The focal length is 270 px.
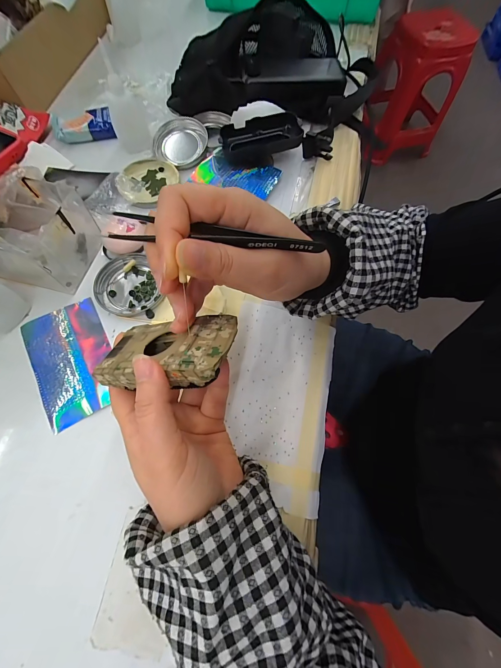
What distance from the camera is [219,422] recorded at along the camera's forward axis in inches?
7.93

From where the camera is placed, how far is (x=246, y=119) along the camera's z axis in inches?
14.60

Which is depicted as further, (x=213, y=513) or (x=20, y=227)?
(x=20, y=227)

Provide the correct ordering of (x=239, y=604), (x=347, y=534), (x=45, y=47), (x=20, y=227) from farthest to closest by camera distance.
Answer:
(x=45, y=47) > (x=347, y=534) > (x=20, y=227) > (x=239, y=604)

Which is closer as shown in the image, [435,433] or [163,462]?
[163,462]

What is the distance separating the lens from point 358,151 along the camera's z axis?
40.5 cm

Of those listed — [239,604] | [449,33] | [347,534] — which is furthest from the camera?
[449,33]

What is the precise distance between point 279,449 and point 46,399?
0.230m

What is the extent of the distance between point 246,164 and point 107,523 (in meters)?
0.441

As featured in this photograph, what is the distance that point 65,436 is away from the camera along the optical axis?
25.2 centimetres

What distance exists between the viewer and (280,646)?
13.1 centimetres

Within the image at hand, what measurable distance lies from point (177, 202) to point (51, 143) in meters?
0.405

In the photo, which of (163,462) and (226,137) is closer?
(163,462)

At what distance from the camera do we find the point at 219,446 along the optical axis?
0.641 feet

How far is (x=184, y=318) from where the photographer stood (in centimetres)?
16.2

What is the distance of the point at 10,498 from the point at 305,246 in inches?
12.42

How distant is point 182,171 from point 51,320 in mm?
262

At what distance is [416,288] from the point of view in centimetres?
31.0

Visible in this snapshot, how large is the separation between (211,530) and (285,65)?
1.897 feet

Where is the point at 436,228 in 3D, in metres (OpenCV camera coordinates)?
(0.196, -0.111, 0.283)

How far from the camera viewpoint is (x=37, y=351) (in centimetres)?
28.0

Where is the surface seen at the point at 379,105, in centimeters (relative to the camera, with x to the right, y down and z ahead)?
(77.3, -136.7, 161.6)

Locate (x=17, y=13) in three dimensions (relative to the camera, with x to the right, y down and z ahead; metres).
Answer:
(-0.332, -0.457, 0.385)
